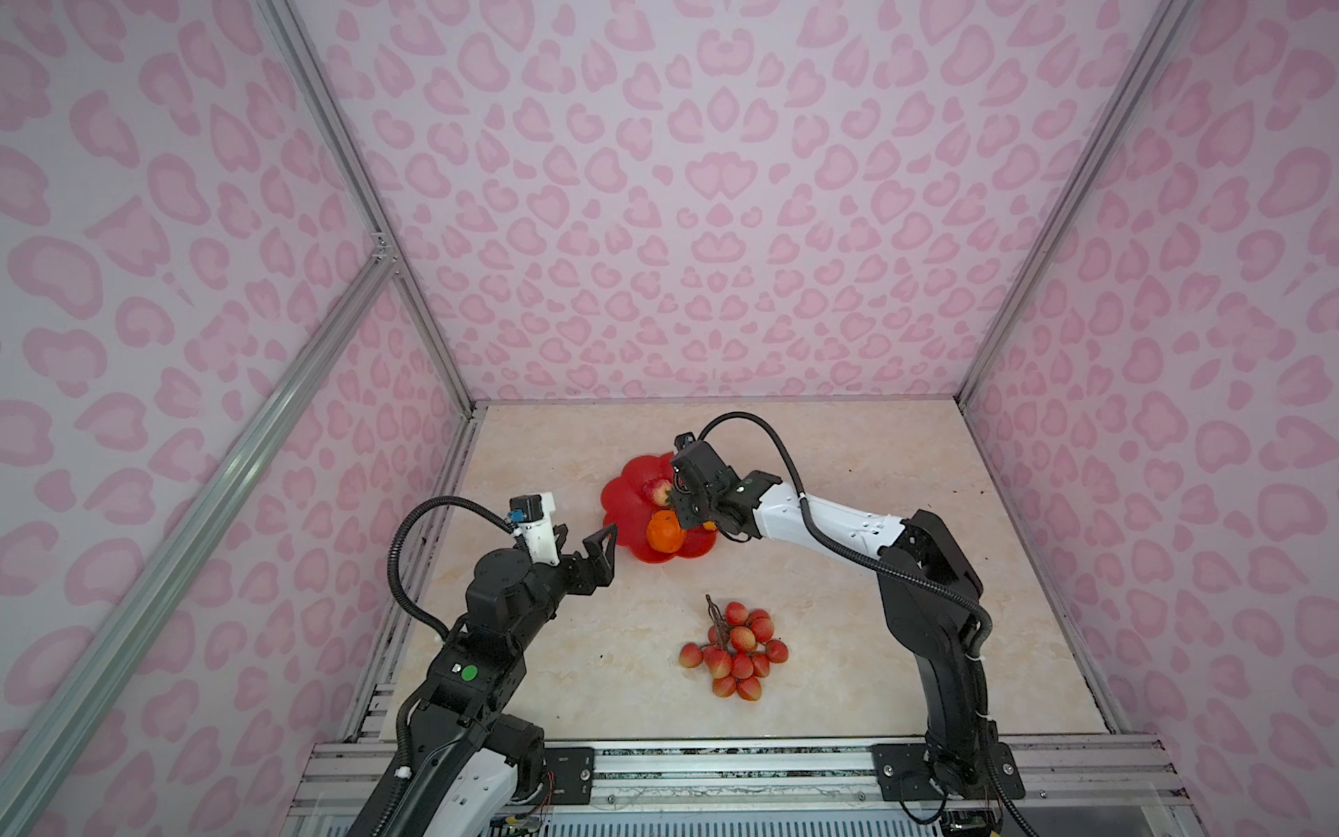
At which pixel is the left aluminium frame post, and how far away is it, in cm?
(385, 239), 92.2 cm
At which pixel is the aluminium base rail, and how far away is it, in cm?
(643, 782), 75.1 cm
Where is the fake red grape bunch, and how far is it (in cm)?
(740, 649), 81.3 cm
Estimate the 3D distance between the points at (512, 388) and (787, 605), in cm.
79.5
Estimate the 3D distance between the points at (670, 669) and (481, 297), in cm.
79.9
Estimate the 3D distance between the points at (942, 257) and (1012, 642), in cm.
70.2
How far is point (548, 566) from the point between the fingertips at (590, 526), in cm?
11.2
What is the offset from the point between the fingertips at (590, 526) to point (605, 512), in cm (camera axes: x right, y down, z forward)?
-1.7, 1.0, 24.3
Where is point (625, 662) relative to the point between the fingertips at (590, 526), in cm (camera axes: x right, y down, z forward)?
3.7, 23.8, 10.6
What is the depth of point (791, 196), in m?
0.920
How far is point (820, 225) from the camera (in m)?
0.958
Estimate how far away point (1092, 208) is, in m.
0.877
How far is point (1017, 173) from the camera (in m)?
0.880
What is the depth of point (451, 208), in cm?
91.8
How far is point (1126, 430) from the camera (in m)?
0.832
